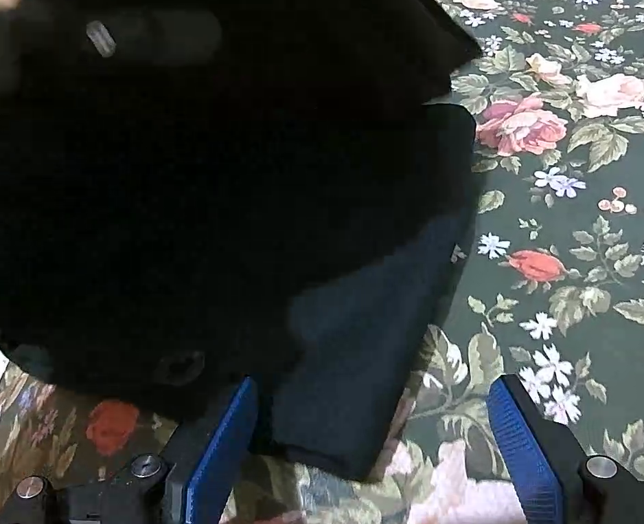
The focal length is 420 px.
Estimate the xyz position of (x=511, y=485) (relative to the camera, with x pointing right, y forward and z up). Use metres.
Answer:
(0.052, 0.097, -0.062)

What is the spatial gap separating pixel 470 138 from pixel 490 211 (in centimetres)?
4.5

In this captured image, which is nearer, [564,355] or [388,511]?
[388,511]

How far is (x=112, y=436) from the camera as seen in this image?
134 millimetres

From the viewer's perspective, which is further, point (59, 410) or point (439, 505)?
point (59, 410)

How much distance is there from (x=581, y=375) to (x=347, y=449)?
8.3 centimetres

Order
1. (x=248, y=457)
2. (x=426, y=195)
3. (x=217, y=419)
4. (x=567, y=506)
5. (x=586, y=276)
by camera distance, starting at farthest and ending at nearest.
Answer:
(x=426, y=195) > (x=586, y=276) > (x=248, y=457) > (x=217, y=419) > (x=567, y=506)

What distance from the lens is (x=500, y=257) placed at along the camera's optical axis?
169mm

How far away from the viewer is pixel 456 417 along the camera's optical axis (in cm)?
11.7

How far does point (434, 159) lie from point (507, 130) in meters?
0.08

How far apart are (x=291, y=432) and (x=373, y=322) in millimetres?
46

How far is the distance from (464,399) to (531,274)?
0.222ft

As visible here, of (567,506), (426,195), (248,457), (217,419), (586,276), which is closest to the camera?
(567,506)

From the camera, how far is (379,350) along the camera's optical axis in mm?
130

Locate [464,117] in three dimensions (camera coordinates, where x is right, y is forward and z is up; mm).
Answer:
(77, 215, 80)

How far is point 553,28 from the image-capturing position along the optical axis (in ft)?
0.93

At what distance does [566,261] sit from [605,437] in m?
0.08

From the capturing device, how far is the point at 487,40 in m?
0.28

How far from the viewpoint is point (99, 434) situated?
0.14 metres

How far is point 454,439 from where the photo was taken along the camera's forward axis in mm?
111

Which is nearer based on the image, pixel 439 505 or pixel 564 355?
pixel 439 505

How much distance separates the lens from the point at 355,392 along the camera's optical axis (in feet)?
0.40

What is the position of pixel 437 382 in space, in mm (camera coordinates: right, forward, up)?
(36, 127, -38)
